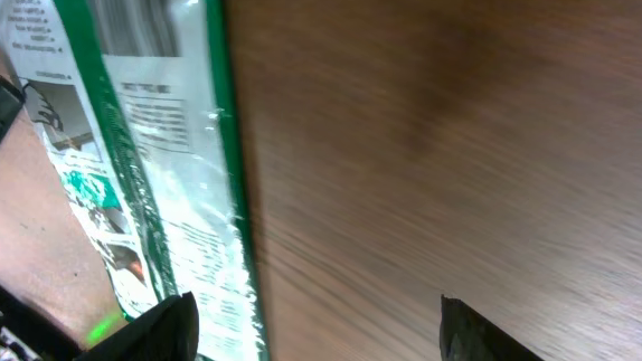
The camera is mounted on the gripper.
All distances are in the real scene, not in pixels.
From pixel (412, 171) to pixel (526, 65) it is 4.4 cm.
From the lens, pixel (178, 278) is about 22.4 cm away.
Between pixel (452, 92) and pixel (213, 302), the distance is 18.5 cm.
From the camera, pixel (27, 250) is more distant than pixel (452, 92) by 23.2 cm.
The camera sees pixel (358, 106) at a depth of 12.0 cm.
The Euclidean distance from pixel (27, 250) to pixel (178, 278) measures 22.4 cm.
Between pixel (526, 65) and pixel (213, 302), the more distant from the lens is pixel (213, 302).
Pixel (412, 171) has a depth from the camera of 12.2 cm.
